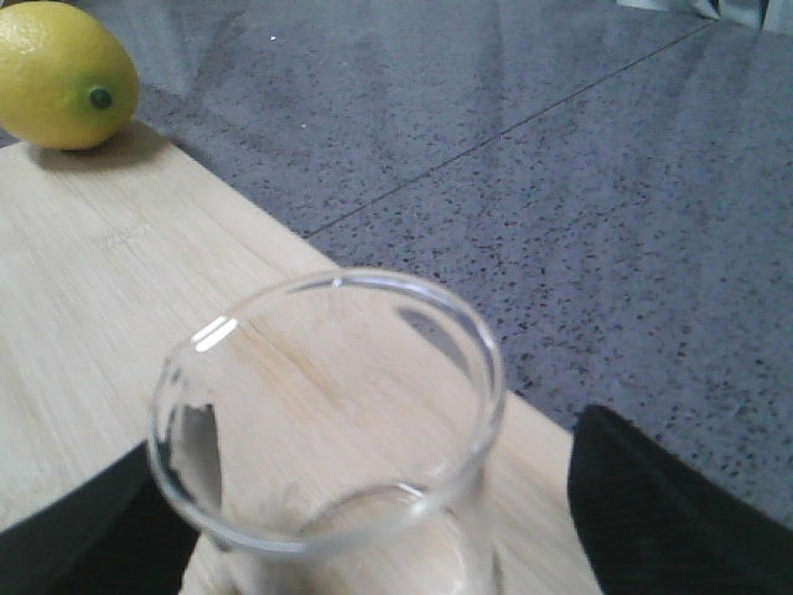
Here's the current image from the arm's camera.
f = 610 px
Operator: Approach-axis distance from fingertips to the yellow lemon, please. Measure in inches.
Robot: Around 6.8 inches
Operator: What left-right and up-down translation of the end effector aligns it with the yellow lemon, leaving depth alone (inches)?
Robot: 5.4 inches to the left / 2.5 inches up
